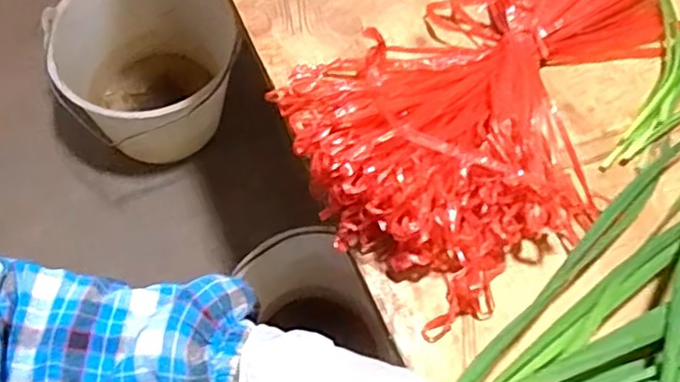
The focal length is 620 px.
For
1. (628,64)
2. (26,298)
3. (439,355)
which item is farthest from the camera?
(628,64)

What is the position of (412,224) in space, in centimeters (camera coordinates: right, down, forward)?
(4.1, 2.0, 40.1)

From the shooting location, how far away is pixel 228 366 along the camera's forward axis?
0.323 m

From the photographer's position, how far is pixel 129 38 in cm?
104.5

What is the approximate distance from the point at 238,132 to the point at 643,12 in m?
0.648

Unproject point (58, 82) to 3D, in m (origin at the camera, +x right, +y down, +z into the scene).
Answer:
(-0.423, -0.164, 0.859)

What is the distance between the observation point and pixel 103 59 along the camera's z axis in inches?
40.76

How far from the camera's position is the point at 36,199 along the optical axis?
3.573 feet

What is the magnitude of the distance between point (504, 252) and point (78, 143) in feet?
2.824

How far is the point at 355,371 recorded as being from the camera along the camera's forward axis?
0.339 m

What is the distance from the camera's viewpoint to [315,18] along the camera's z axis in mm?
523

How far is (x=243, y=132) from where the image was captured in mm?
1047

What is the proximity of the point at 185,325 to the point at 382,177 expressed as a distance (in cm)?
15.7

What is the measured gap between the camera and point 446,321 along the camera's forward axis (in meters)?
0.429

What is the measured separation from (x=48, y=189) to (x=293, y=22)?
78.0 cm

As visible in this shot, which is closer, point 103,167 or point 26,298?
point 26,298

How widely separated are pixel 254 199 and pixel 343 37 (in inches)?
23.35

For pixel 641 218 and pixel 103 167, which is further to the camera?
pixel 103 167

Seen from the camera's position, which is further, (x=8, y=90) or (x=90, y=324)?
(x=8, y=90)

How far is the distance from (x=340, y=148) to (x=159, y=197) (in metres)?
0.731

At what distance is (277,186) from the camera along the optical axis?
1.059m

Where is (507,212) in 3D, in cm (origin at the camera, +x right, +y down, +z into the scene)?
(10.3, 1.3, 43.4)

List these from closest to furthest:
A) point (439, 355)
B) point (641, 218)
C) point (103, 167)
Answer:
1. point (439, 355)
2. point (641, 218)
3. point (103, 167)
